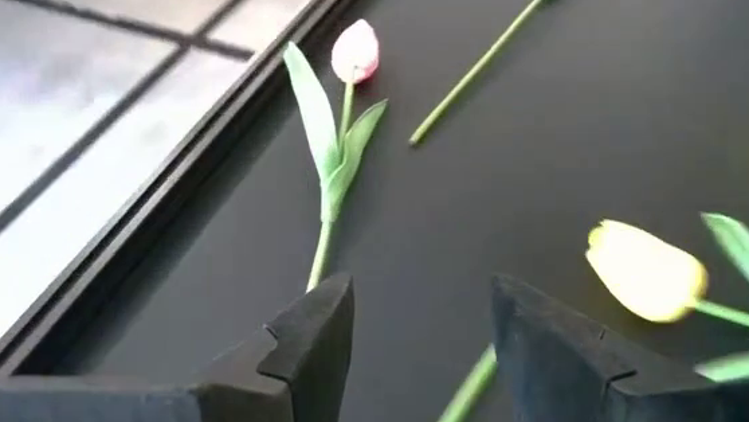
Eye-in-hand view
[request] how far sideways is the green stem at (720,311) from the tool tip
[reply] right by 0.131 m
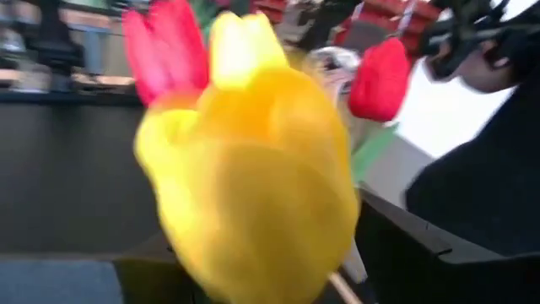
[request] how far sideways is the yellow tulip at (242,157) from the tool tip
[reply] left by 0.017 m
